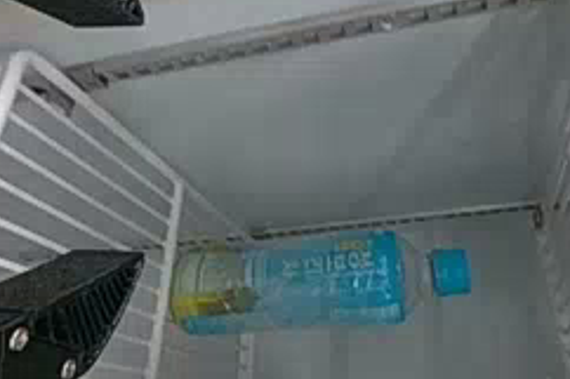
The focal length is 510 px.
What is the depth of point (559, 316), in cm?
42.1
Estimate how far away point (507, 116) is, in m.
0.339
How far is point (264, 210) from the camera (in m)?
0.474
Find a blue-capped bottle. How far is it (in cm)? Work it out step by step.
Pixel: (349, 278)
Edges: (172, 290), (470, 272)
Span in pixels = √((470 − 172)² + (290 − 272)²) = 299 px
Physical span ≈ 20.2 cm
Distance = focal length × physical span ÷ span in pixels = 510 × 20.2 ÷ 299 = 34.5 cm
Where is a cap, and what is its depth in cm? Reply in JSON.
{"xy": [451, 264], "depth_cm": 32.7}
